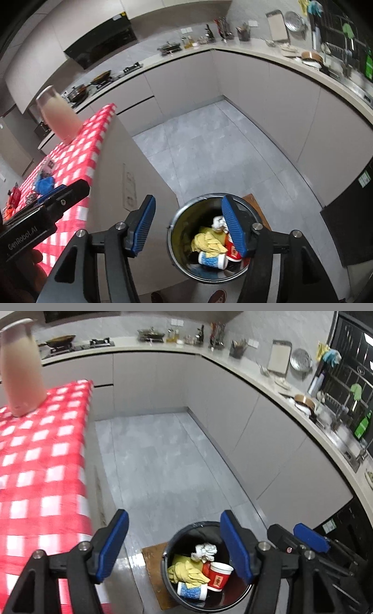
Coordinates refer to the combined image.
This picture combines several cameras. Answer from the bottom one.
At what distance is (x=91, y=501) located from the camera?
272 mm

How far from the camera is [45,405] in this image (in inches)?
12.64

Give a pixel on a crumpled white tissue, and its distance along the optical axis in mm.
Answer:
[204,552], 458 mm

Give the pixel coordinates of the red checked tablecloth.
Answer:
(39, 474)

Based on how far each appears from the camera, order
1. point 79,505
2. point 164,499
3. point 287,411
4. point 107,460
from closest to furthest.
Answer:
point 79,505, point 287,411, point 164,499, point 107,460

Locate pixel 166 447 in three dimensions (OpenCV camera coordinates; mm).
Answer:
(-185, -145, 1589)

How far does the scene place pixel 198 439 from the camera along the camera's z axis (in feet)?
5.807

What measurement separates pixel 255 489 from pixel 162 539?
0.805 m

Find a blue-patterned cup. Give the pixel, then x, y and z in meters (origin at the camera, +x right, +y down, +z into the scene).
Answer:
[191,591], at (0.023, 0.362, 0.377)

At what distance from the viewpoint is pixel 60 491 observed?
188mm

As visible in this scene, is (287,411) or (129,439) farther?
(129,439)

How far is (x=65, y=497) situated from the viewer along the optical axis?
0.184m

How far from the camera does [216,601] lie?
33.7 centimetres

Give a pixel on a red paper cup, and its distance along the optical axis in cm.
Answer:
[218, 575], 40.8 cm

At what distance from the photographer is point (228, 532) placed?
98 millimetres

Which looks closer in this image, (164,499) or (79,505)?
(79,505)

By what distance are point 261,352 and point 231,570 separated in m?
1.949

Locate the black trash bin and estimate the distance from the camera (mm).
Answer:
[206, 568], 448 mm

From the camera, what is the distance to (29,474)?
0.615ft

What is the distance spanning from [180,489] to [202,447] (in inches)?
22.25

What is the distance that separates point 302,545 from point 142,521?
107.4 cm

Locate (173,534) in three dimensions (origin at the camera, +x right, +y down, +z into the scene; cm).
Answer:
(-8.3, 47.2, 104.2)

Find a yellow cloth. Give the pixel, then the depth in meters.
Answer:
(187, 572), 0.411 meters
